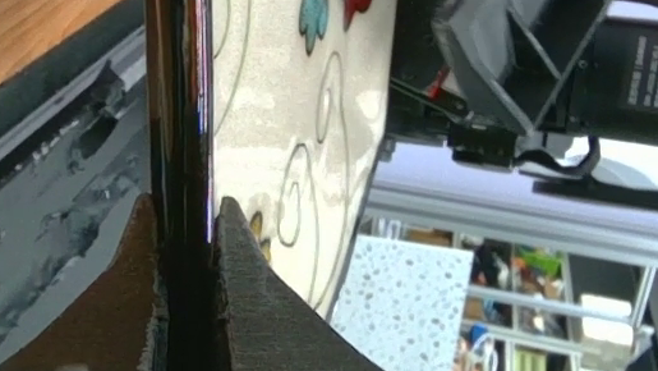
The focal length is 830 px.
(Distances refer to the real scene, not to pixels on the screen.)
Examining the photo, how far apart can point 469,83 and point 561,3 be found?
6.1 centimetres

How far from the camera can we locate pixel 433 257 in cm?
234.3

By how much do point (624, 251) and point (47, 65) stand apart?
694 millimetres

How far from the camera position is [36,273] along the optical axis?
346 mm

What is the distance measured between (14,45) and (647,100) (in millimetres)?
262

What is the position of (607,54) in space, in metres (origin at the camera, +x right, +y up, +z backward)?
(0.117, 0.057, -0.370)

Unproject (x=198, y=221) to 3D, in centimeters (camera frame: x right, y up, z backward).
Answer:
(-1.7, -0.5, -11.0)

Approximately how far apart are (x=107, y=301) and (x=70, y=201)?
0.291 m

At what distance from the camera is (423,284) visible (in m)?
2.360

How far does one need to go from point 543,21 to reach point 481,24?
0.187ft

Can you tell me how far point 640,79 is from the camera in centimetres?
36.9

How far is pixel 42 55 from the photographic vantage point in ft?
1.063

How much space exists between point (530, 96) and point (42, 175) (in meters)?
0.194

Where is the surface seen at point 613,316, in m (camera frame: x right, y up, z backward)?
(1.212, -0.556, -3.895)

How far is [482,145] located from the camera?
46.1 cm

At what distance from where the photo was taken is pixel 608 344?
3.887 metres

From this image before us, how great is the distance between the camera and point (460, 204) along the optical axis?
89.4 cm

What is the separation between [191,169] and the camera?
106mm
